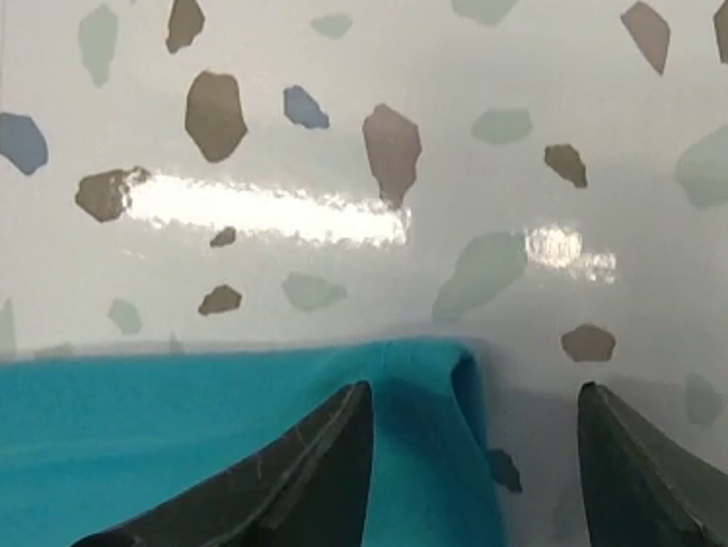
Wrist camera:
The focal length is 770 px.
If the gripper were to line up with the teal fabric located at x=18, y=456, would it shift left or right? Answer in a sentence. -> The teal fabric located at x=18, y=456 lies to the gripper's left.
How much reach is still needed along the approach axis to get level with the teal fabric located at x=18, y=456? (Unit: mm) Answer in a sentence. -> The approach depth from the fingertips to the teal fabric located at x=18, y=456 is about 6 millimetres.
